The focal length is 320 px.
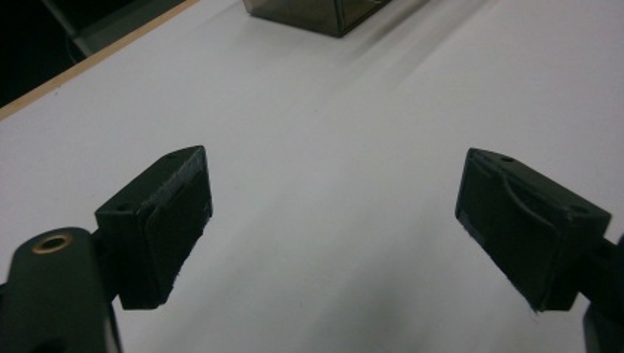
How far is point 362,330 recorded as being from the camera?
123 millimetres

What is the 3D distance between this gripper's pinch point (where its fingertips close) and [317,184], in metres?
0.068

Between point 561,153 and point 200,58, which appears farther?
point 200,58

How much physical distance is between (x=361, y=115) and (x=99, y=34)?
1.576m

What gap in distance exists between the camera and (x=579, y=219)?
2.51 inches

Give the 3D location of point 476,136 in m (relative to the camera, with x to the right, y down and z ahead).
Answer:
(0.088, -0.022, 0.171)

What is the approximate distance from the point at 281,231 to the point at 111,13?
1.675 m

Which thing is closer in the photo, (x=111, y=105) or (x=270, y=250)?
(x=270, y=250)

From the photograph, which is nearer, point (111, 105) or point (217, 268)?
point (217, 268)

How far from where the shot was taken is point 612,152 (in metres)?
0.146

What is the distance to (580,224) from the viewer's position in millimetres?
64

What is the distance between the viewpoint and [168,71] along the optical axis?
306 millimetres

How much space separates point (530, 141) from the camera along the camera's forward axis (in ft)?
0.526

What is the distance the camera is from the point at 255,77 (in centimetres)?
26.3

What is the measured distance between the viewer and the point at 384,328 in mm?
122

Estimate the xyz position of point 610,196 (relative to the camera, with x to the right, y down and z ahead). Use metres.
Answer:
(0.125, 0.008, 0.134)

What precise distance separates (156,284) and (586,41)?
26.5 cm

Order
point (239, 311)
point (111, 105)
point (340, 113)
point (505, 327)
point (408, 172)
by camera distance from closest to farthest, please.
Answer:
point (505, 327), point (239, 311), point (408, 172), point (340, 113), point (111, 105)

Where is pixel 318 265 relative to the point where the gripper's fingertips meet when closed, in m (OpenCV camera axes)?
(-0.002, 0.045, 0.037)

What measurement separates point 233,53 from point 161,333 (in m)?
0.243

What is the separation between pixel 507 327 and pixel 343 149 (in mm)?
114

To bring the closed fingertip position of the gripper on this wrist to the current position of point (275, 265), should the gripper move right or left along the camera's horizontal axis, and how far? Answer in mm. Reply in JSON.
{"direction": "left", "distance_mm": 22}

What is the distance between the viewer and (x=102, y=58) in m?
0.370

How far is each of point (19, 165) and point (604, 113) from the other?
1.320 feet

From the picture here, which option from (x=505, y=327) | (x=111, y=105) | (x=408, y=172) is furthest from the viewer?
(x=111, y=105)

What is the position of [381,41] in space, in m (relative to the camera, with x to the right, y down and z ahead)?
(0.055, -0.107, 0.252)

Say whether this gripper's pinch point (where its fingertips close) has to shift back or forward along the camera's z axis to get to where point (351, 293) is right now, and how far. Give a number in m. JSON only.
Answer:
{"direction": "forward", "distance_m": 0.026}
